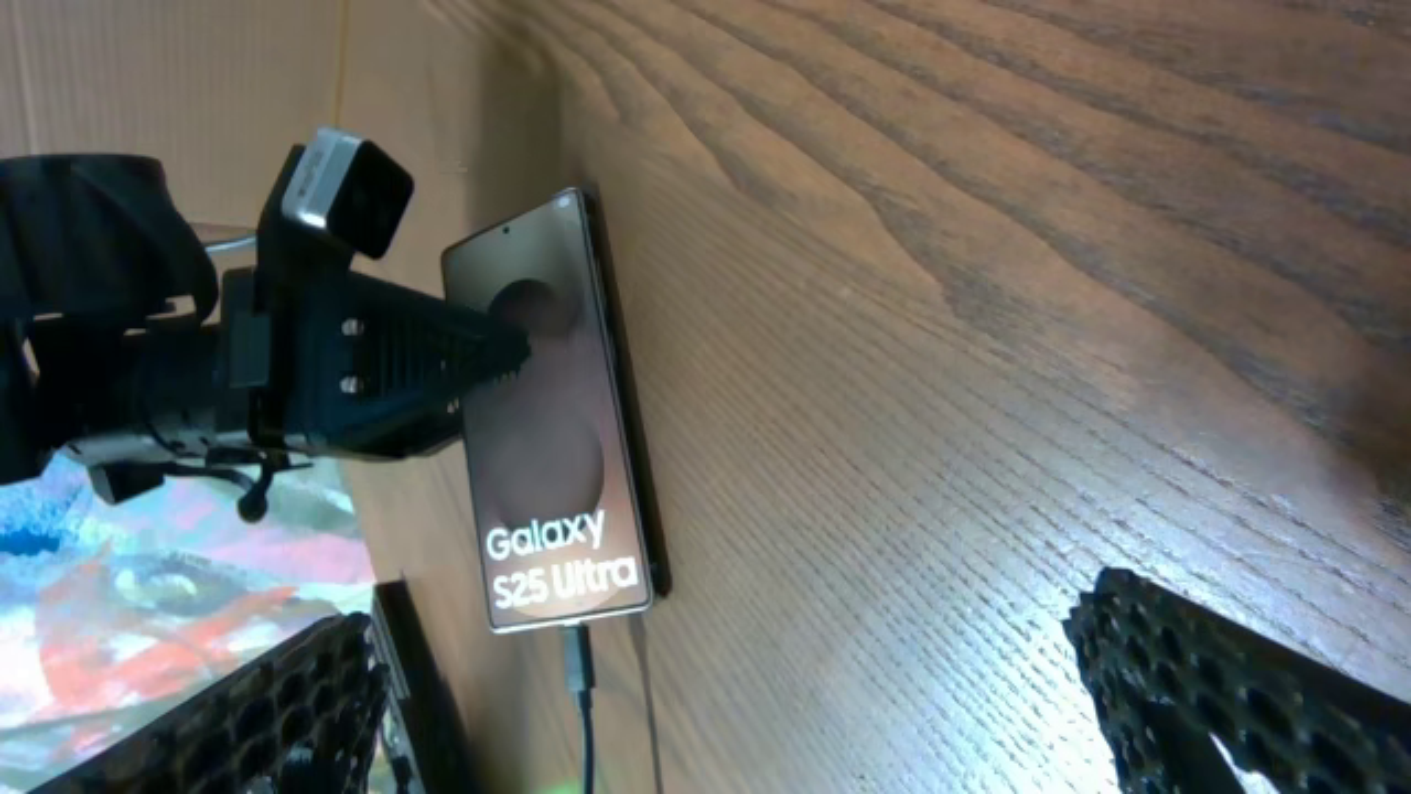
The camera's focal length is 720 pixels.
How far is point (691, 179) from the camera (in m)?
0.232
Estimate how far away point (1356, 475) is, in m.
0.104
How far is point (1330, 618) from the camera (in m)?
0.107
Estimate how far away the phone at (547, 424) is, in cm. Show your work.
True size ≈ 16.4 cm
Edges: (520, 216), (574, 621)
Size in the image = √((574 - 520)² + (621 - 216)²) = 409 px
Depth = focal length · true size / size in the image = 720 · 16.4 / 409 = 28.9 cm
